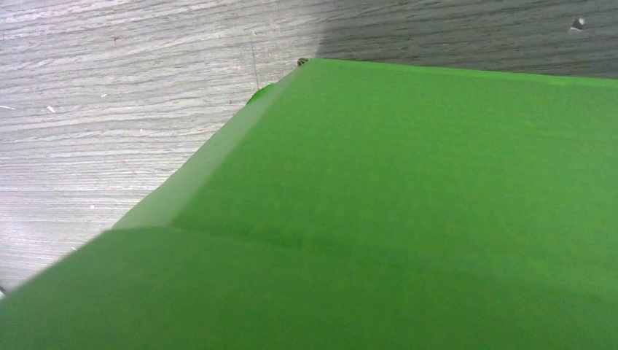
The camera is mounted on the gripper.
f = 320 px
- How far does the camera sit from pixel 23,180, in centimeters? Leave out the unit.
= 20
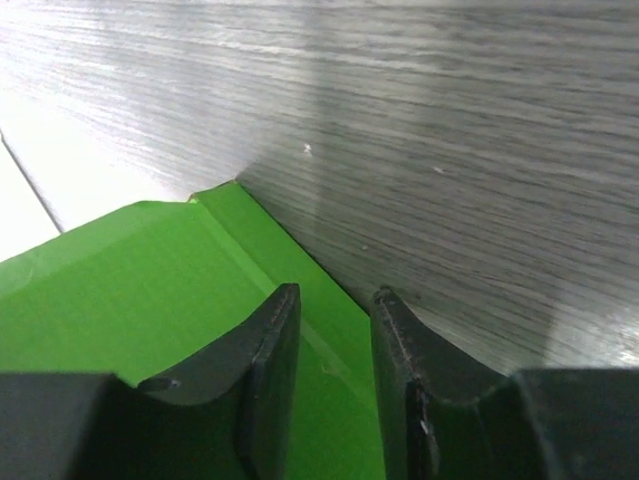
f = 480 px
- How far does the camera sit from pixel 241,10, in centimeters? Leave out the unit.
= 13
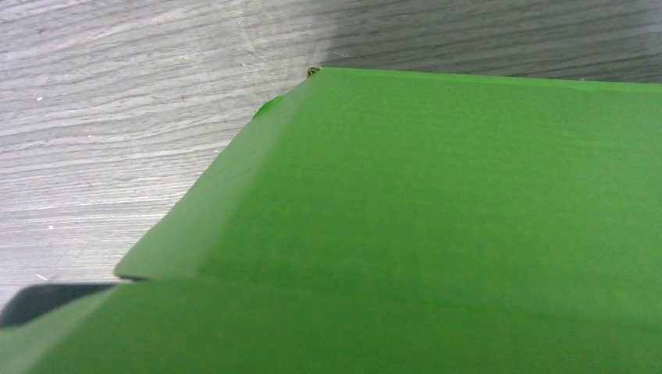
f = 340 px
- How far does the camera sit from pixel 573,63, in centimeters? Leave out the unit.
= 11
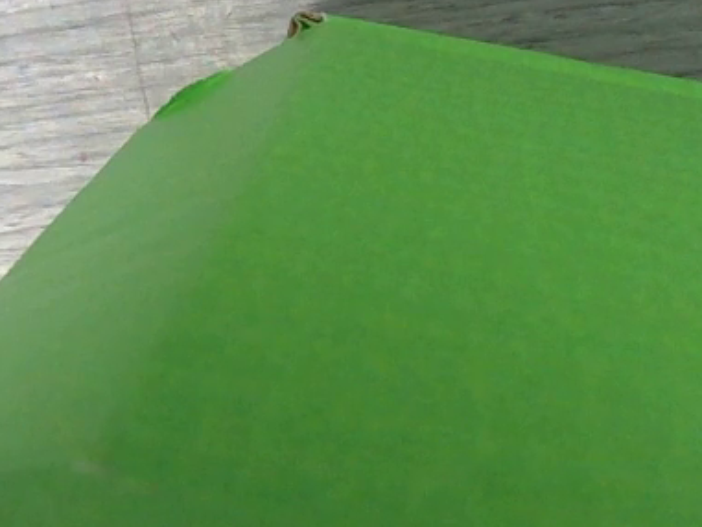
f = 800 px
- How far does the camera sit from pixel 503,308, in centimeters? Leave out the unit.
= 7
